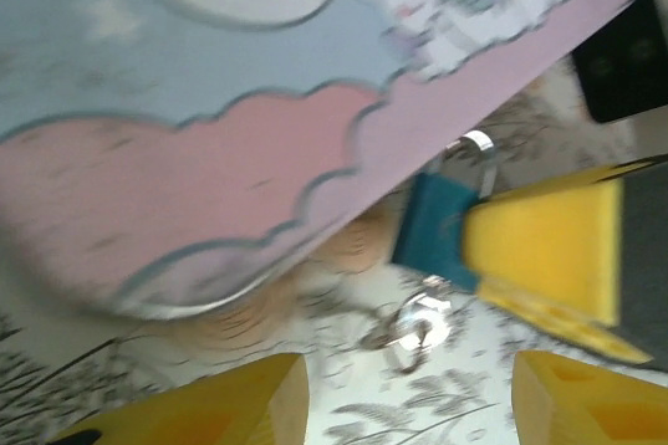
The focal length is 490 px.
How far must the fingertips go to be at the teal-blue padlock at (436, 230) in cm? Approximately 4.0 cm
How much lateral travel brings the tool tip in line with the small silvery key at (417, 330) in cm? 0.3 cm to the right
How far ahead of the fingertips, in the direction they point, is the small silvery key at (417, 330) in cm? Approximately 5.8 cm
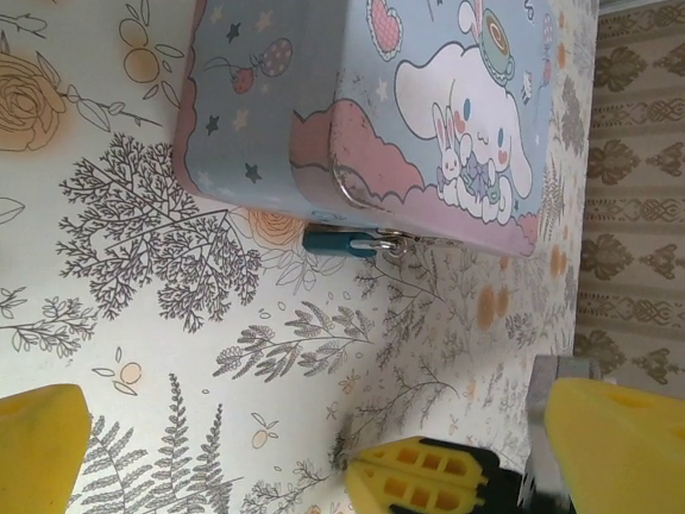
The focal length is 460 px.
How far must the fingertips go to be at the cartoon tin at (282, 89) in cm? Approximately 8.1 cm
